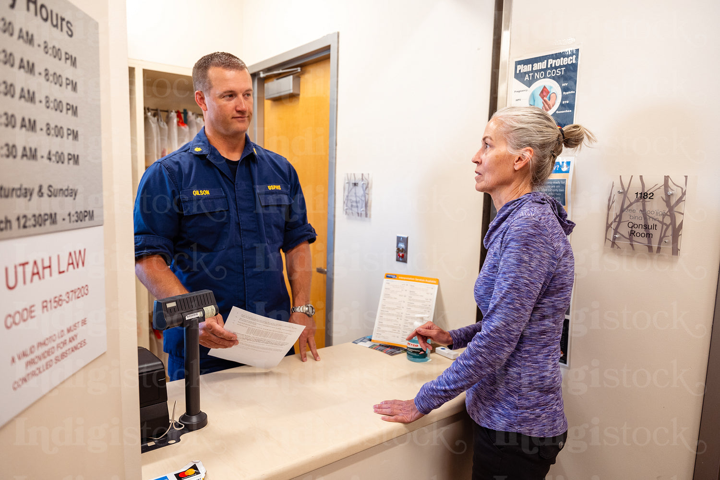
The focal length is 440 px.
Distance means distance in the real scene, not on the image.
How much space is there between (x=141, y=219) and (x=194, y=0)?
2.16 m

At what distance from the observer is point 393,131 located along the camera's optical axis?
79.1 inches

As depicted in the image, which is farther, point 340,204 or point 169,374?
point 340,204

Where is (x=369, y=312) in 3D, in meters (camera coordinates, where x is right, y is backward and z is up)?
(0.05, -2.19, -0.36)

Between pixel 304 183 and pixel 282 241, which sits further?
pixel 304 183

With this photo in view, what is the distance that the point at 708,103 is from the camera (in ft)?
3.65

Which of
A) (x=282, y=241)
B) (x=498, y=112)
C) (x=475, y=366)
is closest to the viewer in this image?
(x=475, y=366)

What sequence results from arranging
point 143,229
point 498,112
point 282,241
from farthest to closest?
point 282,241 > point 143,229 > point 498,112

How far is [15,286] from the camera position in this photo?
421mm

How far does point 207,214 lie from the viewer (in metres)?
1.59

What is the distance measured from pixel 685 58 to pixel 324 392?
1360 millimetres

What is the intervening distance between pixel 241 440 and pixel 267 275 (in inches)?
29.2

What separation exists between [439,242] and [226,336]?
96cm

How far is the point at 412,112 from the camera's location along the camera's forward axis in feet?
6.28

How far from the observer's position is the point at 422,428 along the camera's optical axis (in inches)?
48.3

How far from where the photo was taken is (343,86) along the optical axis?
2.28 m

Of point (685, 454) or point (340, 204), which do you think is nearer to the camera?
point (685, 454)

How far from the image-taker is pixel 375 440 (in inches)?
43.6

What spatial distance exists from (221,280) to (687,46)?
160 cm

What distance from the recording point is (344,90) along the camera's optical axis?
2.28 m

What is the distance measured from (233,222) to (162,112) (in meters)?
1.95

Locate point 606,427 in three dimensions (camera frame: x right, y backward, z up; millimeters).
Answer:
(759, -1344, -578)

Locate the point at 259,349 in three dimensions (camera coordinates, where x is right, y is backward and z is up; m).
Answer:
(-0.31, -1.34, -0.33)
